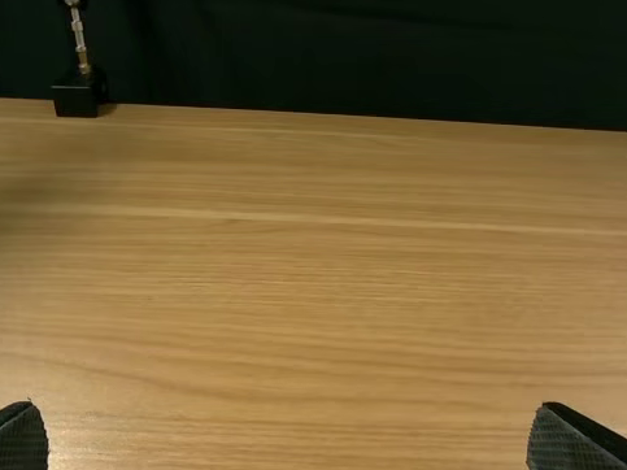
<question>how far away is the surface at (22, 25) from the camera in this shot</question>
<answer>About 65.3cm from the camera.</answer>
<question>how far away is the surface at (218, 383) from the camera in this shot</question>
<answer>About 27.5cm from the camera.</answer>
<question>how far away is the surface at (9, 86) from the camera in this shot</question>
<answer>About 69.7cm from the camera.</answer>
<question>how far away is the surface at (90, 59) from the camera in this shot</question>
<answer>About 57.4cm from the camera.</answer>
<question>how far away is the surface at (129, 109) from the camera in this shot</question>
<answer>About 57.9cm from the camera.</answer>
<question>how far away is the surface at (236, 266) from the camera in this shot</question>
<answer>About 36.0cm from the camera.</answer>
